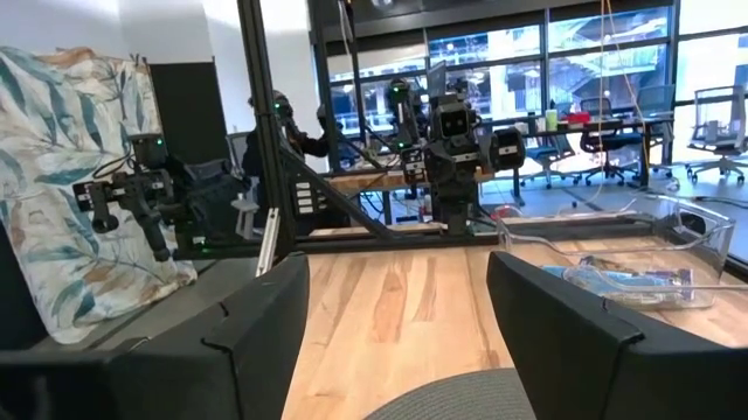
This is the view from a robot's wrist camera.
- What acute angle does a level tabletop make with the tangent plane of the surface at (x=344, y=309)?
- 0 deg
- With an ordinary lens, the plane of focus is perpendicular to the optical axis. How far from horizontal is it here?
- 76 deg
